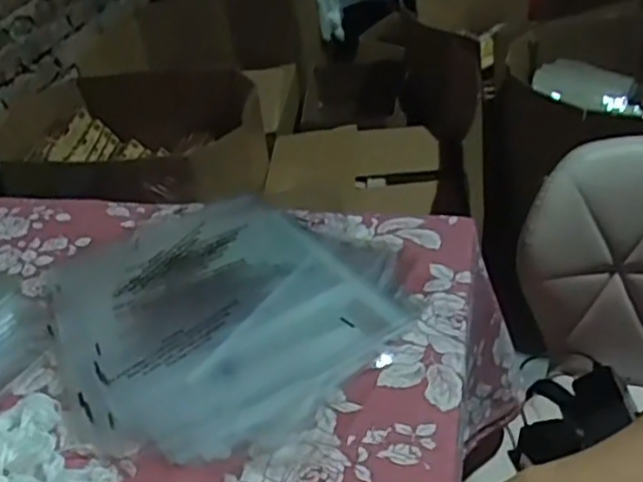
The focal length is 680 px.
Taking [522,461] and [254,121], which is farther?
[254,121]

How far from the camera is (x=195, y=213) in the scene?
65.1 cm

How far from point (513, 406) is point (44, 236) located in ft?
1.686

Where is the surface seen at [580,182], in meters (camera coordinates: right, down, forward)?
(0.301, -0.068, 0.792)

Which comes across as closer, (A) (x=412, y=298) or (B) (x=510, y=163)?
(A) (x=412, y=298)

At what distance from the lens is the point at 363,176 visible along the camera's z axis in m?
1.427

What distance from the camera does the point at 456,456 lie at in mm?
423

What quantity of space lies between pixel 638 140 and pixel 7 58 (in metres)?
1.326

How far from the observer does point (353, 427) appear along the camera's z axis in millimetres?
445

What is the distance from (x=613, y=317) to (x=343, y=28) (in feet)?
5.108

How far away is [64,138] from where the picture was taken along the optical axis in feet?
5.126

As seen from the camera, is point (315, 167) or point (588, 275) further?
point (315, 167)

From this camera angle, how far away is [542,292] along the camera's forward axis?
820 mm

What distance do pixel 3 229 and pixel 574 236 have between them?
626 millimetres

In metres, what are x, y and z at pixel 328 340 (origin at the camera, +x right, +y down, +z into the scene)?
(0.005, 0.073, 0.498)

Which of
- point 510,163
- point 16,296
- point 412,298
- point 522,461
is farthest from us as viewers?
point 510,163

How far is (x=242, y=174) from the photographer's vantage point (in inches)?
53.22

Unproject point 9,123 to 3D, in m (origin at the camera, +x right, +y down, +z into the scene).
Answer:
(-0.690, -0.260, 1.505)

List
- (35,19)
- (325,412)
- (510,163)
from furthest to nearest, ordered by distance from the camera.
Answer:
1. (35,19)
2. (510,163)
3. (325,412)

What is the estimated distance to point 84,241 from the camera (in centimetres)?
63.6

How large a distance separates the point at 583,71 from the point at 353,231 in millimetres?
998

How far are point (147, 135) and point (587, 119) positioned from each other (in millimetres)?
1026

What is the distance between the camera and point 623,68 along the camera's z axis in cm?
156.1
